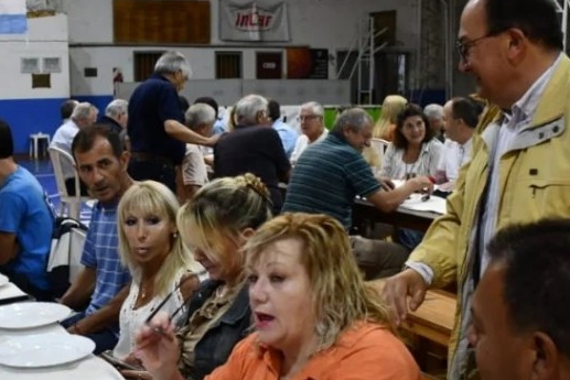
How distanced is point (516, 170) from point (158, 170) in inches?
180

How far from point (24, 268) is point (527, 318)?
135 inches

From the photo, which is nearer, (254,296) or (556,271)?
(556,271)

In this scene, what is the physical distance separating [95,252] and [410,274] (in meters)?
1.73

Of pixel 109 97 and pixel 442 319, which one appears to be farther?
pixel 109 97

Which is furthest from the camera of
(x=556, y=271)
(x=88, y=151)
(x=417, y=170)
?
(x=417, y=170)

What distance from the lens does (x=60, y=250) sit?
13.2 feet

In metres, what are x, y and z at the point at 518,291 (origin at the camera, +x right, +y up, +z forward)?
(0.31, -0.14, 1.17)

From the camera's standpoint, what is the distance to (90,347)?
96.1 inches

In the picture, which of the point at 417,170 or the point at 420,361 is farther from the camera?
the point at 417,170

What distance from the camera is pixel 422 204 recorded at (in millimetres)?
5579

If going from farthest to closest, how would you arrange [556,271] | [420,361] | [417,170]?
[417,170] > [420,361] > [556,271]

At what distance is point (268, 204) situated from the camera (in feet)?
8.61

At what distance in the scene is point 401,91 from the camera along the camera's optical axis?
20.3 m

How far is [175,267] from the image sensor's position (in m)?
2.91

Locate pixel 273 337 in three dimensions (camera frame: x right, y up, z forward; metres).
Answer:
(-0.02, -0.33, 1.91)

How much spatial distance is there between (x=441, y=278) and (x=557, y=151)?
1.79 feet

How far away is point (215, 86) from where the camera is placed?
17938mm

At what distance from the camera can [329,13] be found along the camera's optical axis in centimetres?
1990

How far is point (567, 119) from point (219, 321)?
1.08m

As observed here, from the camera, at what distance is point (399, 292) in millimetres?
2158

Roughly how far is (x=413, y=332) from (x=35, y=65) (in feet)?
45.6

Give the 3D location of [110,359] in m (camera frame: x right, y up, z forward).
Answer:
(-0.58, -0.57, 2.86)
